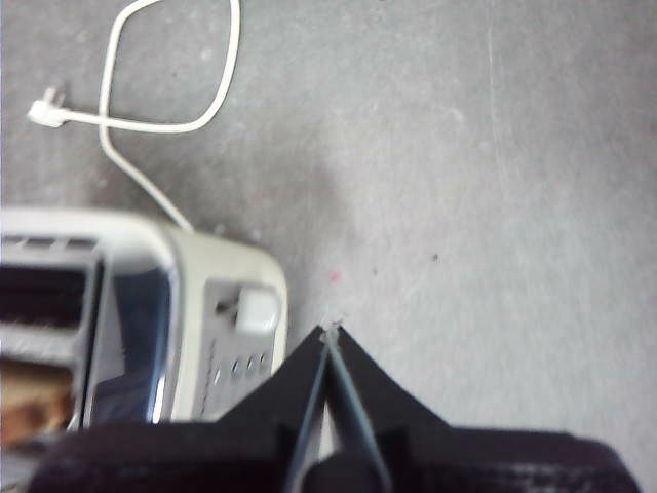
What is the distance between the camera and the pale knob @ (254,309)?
Roughly 30.1 centimeters
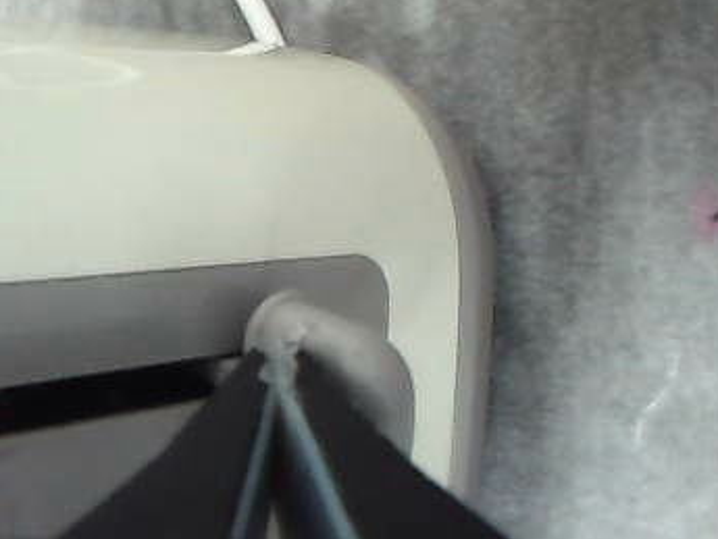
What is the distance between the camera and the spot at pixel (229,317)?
Roughly 15.0 centimeters
